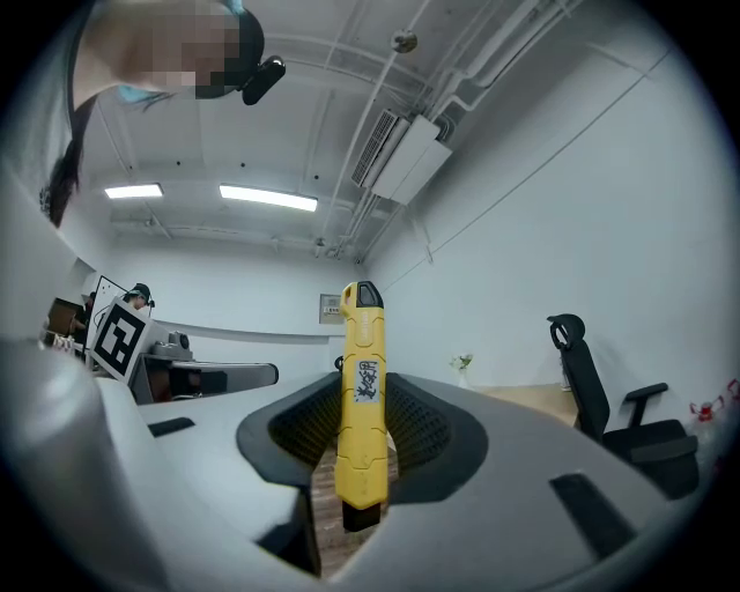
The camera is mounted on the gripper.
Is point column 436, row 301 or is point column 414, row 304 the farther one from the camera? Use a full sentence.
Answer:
Comparing point column 436, row 301 with point column 414, row 304, the object at greater depth is point column 414, row 304.
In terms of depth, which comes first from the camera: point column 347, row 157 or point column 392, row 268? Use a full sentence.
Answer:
Checking point column 347, row 157 against point column 392, row 268, the one with less depth is point column 347, row 157.
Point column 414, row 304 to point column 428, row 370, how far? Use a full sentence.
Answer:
The direct distance between point column 414, row 304 and point column 428, row 370 works out to 0.81 metres.
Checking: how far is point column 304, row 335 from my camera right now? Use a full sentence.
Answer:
Point column 304, row 335 is at a depth of 2.83 metres.
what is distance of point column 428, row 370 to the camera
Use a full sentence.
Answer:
Point column 428, row 370 lies at roughly 1.76 metres from the camera.
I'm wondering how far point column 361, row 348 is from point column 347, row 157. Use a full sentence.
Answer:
Measured in 3D, the distance from point column 347, row 157 to point column 361, row 348 is 2.06 metres.
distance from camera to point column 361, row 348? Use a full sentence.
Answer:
The photo places point column 361, row 348 at a depth of 0.11 metres.
